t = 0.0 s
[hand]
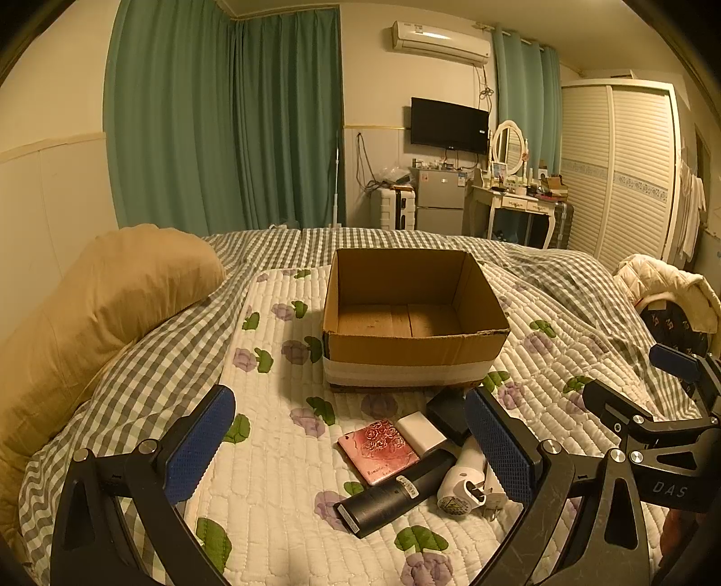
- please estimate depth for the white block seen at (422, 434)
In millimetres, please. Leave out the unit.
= 283
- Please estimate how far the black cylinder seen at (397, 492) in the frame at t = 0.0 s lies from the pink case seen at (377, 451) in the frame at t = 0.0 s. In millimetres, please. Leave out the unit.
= 56
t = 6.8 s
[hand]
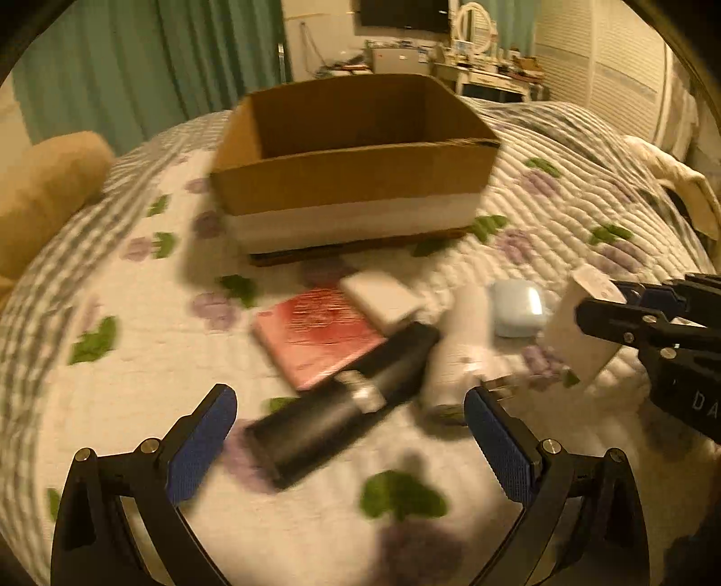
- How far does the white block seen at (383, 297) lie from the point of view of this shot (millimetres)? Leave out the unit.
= 200
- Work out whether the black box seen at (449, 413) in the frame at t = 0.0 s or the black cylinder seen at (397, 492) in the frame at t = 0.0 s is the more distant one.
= black box
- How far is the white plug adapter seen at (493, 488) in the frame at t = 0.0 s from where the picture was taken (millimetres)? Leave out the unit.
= 196
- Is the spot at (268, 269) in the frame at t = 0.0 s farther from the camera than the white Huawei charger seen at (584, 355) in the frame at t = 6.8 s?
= yes
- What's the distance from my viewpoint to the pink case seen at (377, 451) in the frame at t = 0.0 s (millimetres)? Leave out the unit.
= 265
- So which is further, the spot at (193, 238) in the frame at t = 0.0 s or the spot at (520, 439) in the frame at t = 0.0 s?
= spot at (193, 238) in the frame at t = 0.0 s
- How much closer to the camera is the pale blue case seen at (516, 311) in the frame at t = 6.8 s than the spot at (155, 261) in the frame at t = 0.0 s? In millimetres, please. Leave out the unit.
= 90
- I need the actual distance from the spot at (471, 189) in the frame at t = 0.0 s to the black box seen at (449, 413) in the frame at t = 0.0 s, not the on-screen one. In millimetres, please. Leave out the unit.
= 2407
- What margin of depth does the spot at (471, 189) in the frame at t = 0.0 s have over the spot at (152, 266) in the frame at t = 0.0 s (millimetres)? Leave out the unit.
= 1883
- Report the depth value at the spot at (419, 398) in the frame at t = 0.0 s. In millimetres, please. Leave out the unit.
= 349
